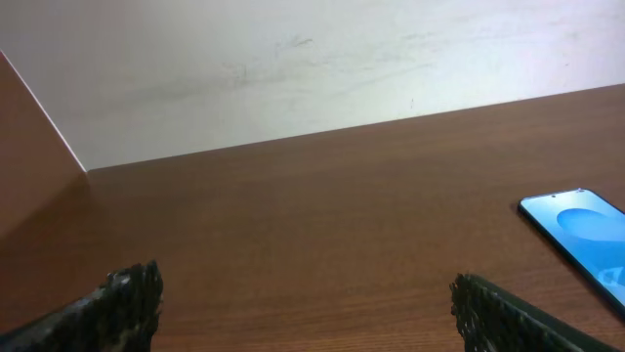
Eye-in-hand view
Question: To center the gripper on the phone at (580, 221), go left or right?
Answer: right

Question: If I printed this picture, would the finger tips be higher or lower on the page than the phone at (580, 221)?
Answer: lower

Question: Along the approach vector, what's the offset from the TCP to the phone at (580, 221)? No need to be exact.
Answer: about 18 cm

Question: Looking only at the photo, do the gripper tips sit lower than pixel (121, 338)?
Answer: no

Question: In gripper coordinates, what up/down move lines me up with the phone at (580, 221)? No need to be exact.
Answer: down by 10 cm

